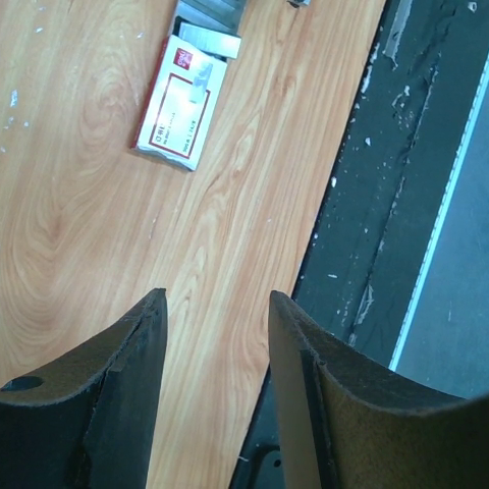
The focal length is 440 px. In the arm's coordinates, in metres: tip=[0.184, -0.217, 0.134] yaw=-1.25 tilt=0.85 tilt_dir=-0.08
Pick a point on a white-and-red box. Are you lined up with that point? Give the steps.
White-and-red box: pixel (186, 84)
Going straight down, the gripper lands at: (129, 251)
Offset right in the picture: about 0.031 m
Offset up in the picture: about 0.098 m
Picture right, in the arm's axes = (cos(yaw), sin(yaw)) = (cos(-1.25), sin(-1.25)) = (0.315, -0.949)
Picture up, in the arm's axes = (-sin(yaw), cos(yaw)) = (0.949, 0.315)
Move = offset right * picture right + offset up * picture up = 0.031 * (0.315, -0.949) + 0.098 * (0.949, 0.315) = (0.103, 0.001) m
Goal = tip + move = (0.184, -0.217) + (0.103, 0.001) = (0.287, -0.216) m
Length of the move = sqrt(0.103^2 + 0.001^2) = 0.103 m
Lined up (within 0.02 m)? 0.103 >= 0.02, so no
